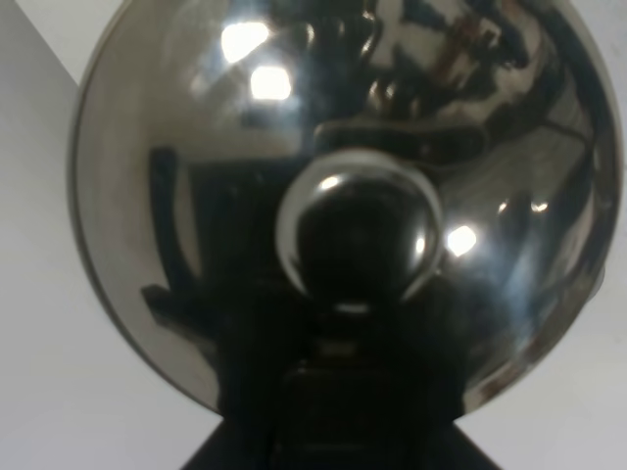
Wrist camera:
Measured from the camera, pixel x=584, y=343 is 13.1 inches away.
The depth of pixel x=600, y=452 is 15.7 inches.
When pixel x=40, y=151 and pixel x=506, y=442 are compared by camera distance, the farther is pixel x=506, y=442.
The camera sees pixel x=1, y=234 at a depth of 13.2 inches.
Pixel x=57, y=339 lies at roughly 14.2 inches from the camera.
